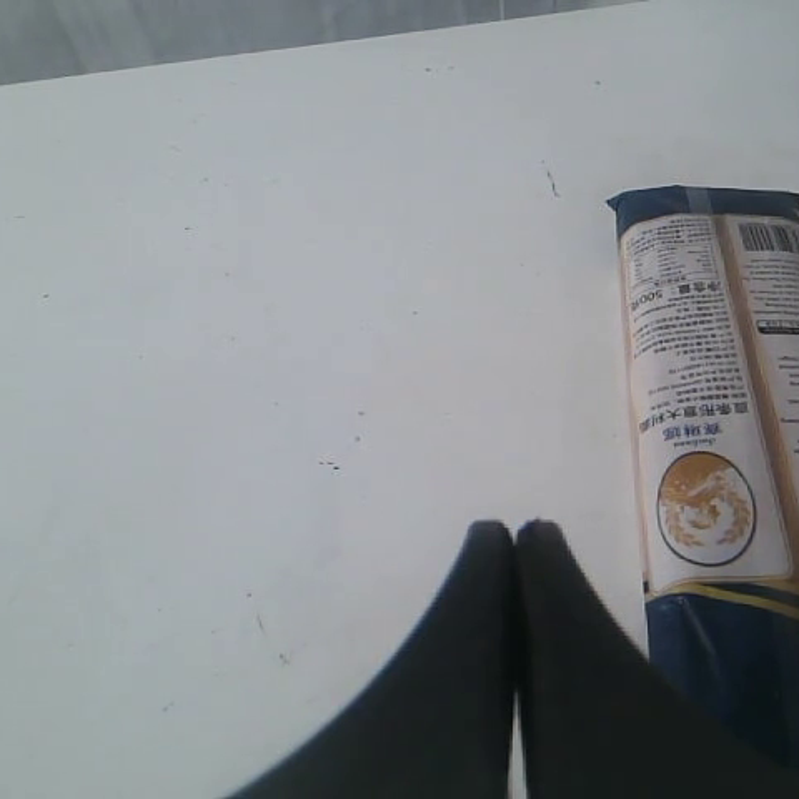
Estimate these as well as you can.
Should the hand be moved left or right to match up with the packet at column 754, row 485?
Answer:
right
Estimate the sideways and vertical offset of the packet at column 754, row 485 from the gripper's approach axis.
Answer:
7.7cm to the right and 5.3cm down
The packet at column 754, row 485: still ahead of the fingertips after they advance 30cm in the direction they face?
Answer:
no
